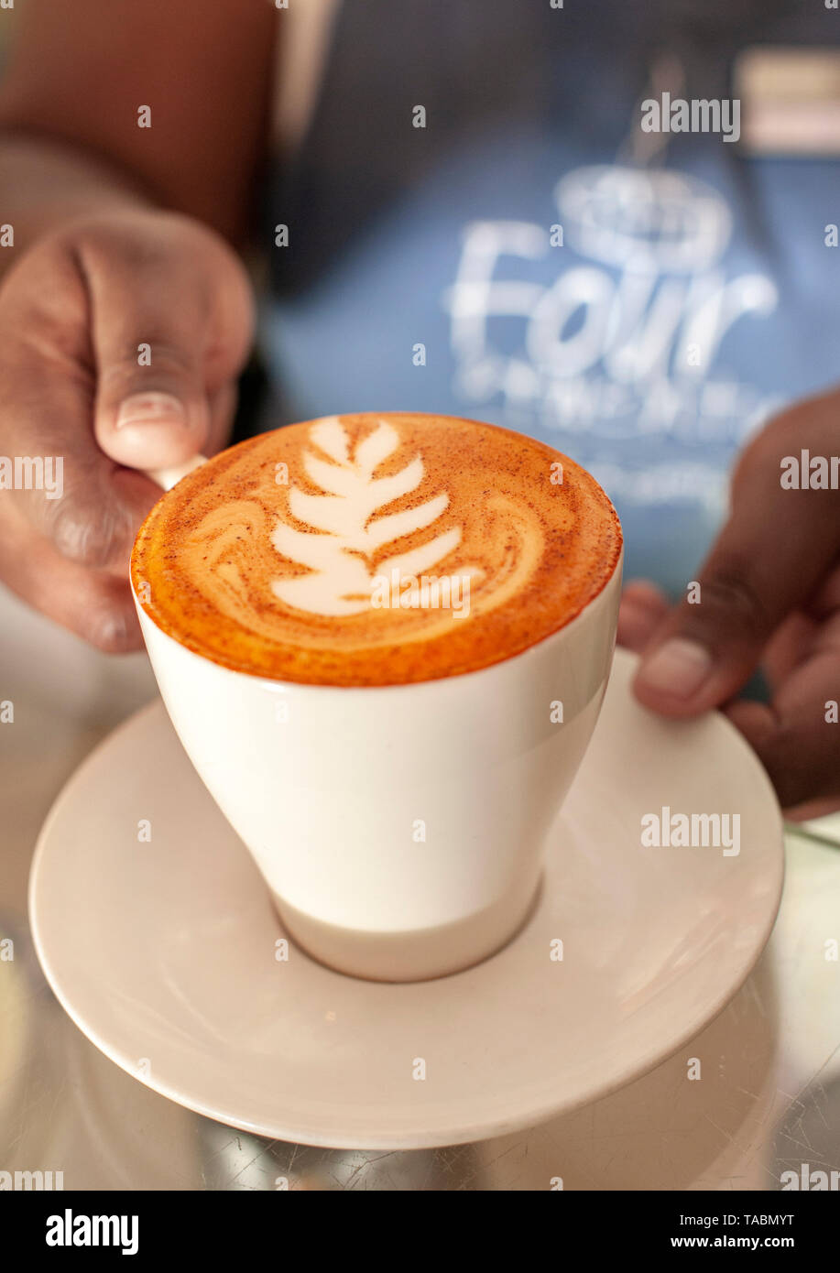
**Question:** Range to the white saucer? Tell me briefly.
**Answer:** About 12 inches.

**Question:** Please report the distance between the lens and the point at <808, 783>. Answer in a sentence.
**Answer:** The depth is 16 inches.

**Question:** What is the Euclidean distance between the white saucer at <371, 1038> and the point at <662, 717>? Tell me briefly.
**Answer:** Looks like 5 inches.

